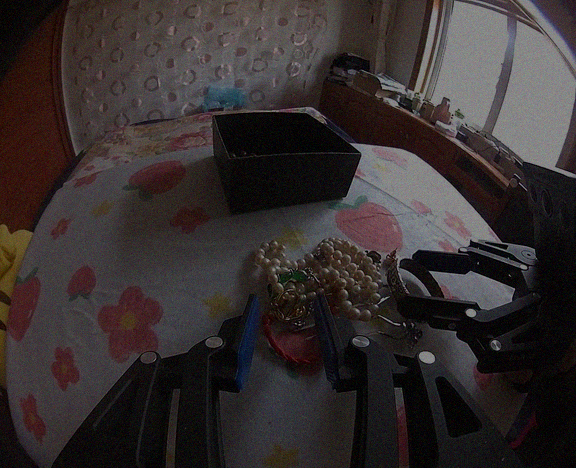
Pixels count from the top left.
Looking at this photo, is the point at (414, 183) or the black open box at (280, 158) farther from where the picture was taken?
The point at (414, 183)

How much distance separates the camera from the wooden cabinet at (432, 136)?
40.2 inches

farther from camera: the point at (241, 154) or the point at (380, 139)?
The point at (380, 139)

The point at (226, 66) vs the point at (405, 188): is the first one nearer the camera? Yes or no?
No

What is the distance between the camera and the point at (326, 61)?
62.0 inches

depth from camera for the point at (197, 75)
52.8 inches

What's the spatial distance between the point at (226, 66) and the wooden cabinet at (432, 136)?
66.5 inches

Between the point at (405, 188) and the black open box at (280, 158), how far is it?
8.2 inches

